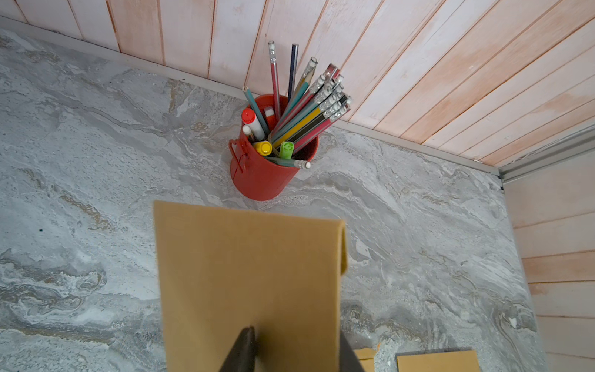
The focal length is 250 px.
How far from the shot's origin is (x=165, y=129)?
0.360 m

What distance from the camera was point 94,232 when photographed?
28.7 centimetres

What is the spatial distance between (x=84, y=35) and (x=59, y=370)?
0.415 metres

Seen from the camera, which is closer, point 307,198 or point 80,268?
point 80,268

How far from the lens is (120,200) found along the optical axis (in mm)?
308

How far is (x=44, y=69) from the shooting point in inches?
12.76

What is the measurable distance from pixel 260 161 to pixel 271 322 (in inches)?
8.45

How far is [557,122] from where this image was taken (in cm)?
53.1

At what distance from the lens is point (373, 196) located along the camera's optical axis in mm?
465

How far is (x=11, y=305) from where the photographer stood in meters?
0.240

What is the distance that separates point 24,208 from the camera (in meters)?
0.270

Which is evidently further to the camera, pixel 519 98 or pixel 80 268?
pixel 519 98

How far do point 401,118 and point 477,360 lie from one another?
0.438 m

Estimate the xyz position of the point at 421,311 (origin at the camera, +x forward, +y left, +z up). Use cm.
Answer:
(42.2, -21.0, -20.0)

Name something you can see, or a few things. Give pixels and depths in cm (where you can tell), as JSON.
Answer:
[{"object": "red pen holder", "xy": [261, 175], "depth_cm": 30.3}, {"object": "file bag", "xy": [249, 275]}]

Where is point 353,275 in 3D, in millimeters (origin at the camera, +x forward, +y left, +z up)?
(396, -88, -134)

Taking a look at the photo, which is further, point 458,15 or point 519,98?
point 519,98

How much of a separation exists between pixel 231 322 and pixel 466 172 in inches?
26.17
